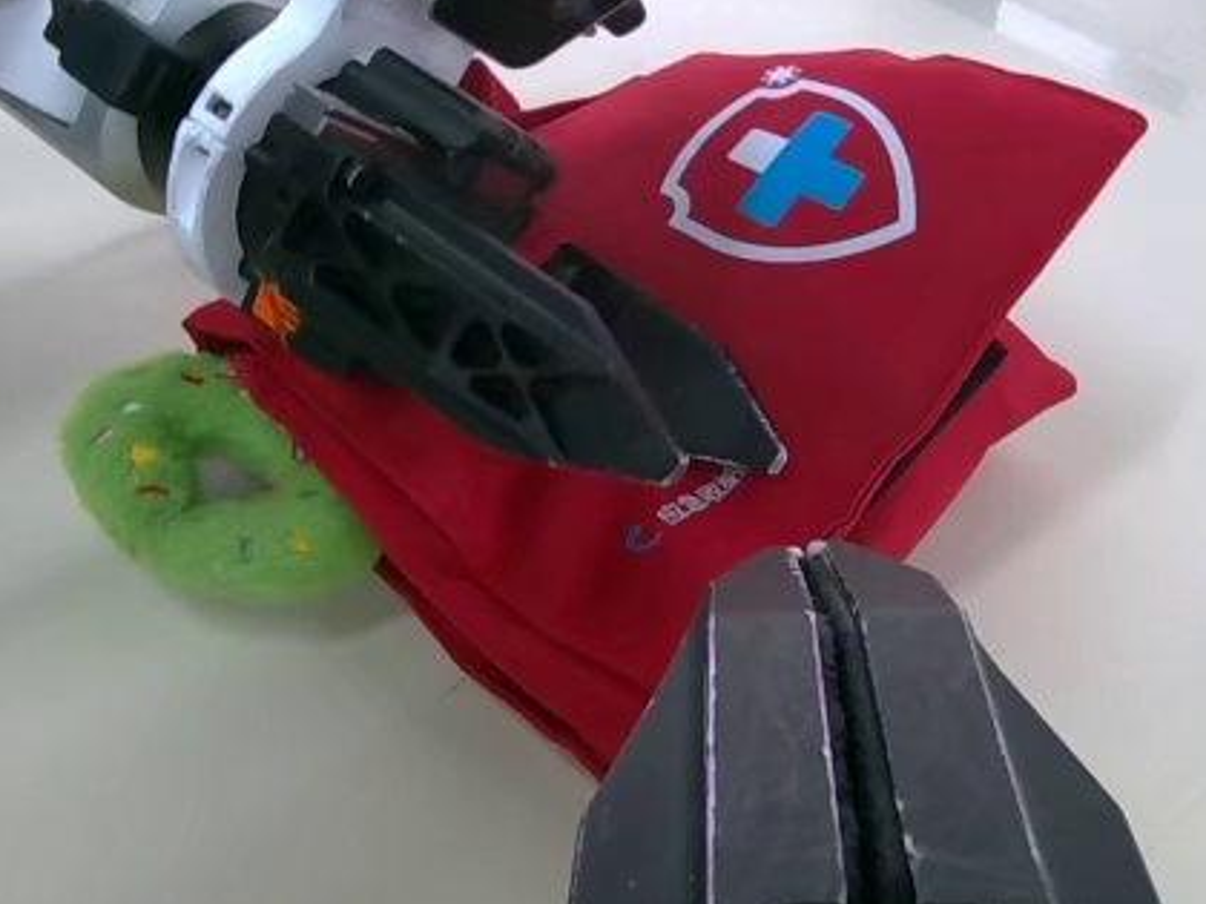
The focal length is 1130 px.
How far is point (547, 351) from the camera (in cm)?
19.6
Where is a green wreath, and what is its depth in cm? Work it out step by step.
Position in the image: (165, 423)
Edges: (138, 560), (285, 431)
Apparent size = √((285 − 138)² + (560 − 431)²) = 196 px
Real size ≈ 4.2 cm
Depth = focal length × real size ÷ apparent size = 1130 × 4.2 ÷ 196 = 24.2 cm
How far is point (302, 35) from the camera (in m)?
0.22
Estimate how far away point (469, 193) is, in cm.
24.0
